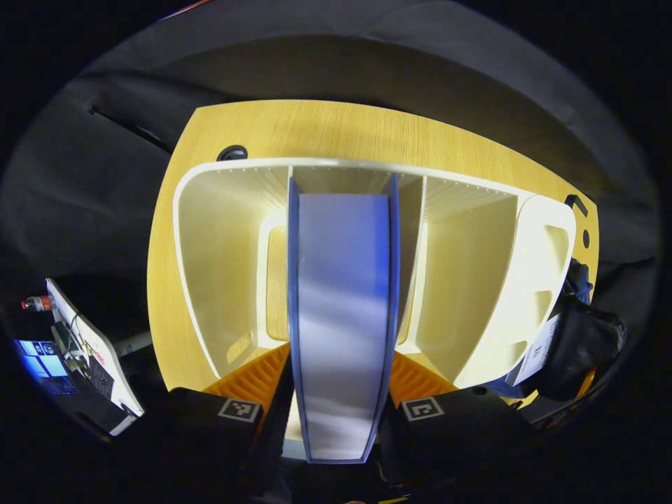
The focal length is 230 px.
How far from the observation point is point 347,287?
8.9 centimetres

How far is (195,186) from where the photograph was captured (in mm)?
123

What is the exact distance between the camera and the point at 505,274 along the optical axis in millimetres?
131

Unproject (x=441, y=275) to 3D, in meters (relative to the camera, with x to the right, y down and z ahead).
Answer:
(0.131, 0.033, 0.253)

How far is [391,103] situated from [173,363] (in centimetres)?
63.8

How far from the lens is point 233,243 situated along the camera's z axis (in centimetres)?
21.3

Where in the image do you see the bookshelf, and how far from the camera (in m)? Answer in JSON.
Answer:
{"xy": [218, 266], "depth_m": 0.185}

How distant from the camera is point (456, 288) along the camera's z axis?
21.0cm

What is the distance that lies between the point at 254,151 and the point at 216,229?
0.187 m

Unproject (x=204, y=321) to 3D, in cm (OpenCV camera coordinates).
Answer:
(-11.1, 6.7, 15.5)

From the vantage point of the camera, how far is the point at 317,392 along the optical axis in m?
0.088

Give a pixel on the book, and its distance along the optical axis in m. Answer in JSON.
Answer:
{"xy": [341, 308], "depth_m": 0.089}

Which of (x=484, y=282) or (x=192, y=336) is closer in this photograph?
(x=484, y=282)

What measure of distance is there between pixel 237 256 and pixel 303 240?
167mm

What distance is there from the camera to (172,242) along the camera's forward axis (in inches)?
11.14

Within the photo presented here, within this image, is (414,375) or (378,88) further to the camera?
(378,88)

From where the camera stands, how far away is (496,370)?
16.6 cm

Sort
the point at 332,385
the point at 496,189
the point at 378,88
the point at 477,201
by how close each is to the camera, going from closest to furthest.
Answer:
the point at 332,385, the point at 496,189, the point at 477,201, the point at 378,88

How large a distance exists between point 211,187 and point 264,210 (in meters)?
0.118
